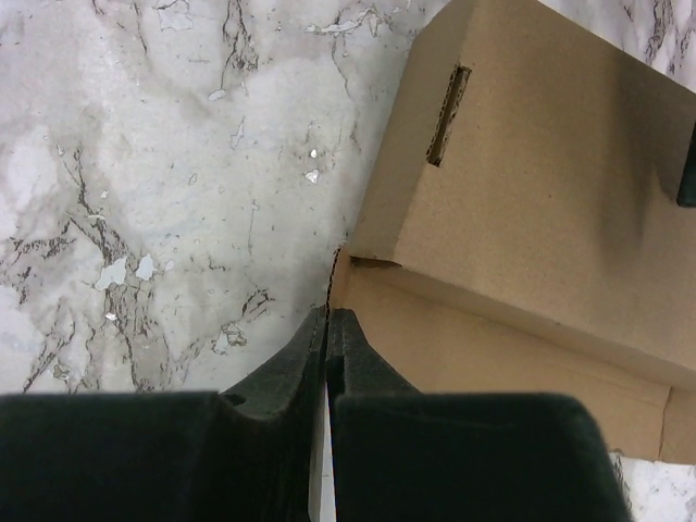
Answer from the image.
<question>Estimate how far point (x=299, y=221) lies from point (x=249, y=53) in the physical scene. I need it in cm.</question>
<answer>6.4 centimeters</answer>
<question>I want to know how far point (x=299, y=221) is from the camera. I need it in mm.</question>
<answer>165 millimeters</answer>
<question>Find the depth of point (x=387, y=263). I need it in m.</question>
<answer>0.126 meters</answer>
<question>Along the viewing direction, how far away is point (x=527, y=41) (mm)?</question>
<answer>127 millimeters</answer>
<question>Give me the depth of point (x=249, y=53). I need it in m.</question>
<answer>0.157 meters</answer>
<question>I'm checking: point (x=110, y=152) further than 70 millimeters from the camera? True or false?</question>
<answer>True</answer>
